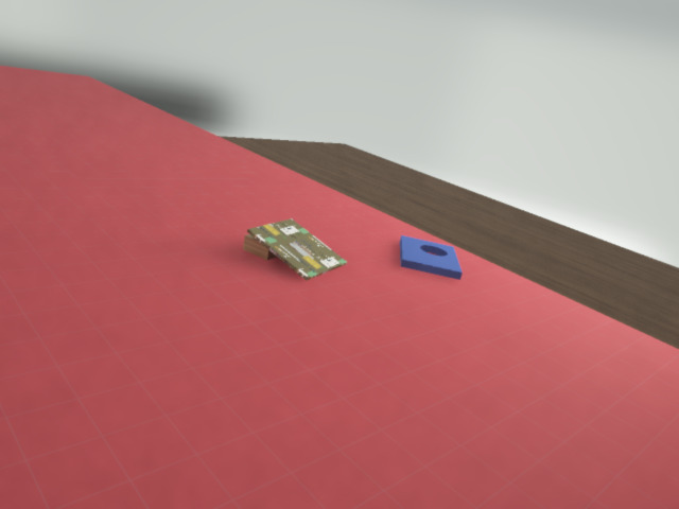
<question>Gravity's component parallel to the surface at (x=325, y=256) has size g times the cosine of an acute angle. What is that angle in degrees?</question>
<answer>74 deg</answer>
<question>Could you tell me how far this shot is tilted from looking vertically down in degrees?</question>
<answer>70 deg</answer>
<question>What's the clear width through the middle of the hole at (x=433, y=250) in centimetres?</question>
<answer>3.6 centimeters</answer>
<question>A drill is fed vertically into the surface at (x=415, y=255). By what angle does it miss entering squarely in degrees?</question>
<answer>0 deg</answer>
